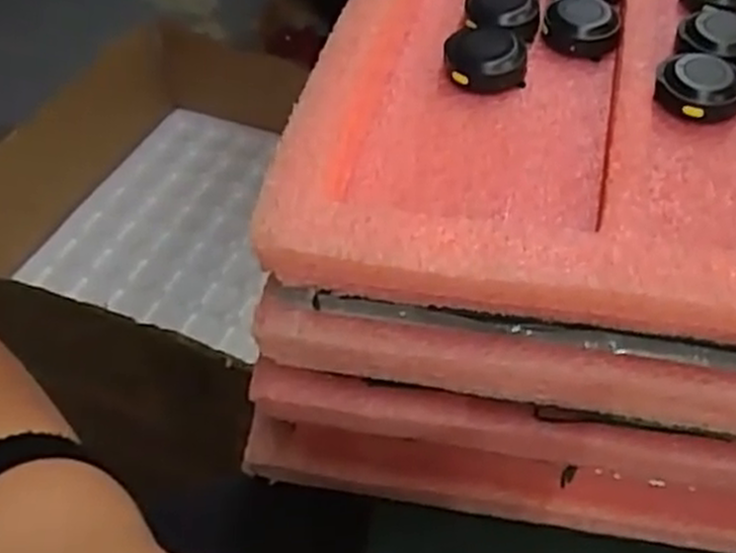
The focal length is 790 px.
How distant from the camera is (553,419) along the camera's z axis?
262 mm

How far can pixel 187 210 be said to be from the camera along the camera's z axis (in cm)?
101.4

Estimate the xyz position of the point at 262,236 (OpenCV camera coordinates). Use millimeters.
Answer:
(-30, -12, 234)

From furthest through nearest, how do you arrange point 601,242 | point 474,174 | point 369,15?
point 369,15, point 474,174, point 601,242

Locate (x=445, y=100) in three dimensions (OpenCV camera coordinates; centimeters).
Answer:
(2.8, -6.3, 28.1)

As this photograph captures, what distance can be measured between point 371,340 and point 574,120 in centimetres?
10.2

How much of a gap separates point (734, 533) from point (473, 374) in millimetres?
149

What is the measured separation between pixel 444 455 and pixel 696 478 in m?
0.10

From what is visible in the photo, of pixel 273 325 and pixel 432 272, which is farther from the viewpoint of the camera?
pixel 273 325

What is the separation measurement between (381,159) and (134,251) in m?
0.75

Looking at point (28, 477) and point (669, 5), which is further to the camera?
point (669, 5)

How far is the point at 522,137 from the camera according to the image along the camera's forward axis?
0.872ft

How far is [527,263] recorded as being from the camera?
21.5 cm

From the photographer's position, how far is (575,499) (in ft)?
1.07

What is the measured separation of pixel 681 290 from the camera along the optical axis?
0.20 meters

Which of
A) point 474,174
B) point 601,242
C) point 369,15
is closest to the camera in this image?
point 601,242

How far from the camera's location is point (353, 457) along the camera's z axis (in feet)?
1.15

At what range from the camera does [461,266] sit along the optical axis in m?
0.22

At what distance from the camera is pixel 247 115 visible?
108.0 centimetres

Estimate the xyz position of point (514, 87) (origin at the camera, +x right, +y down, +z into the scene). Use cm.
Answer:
(5.3, -6.8, 27.8)

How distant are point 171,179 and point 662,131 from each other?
84.8 cm

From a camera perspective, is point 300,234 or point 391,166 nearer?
point 300,234

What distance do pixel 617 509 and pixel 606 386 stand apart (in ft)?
0.36
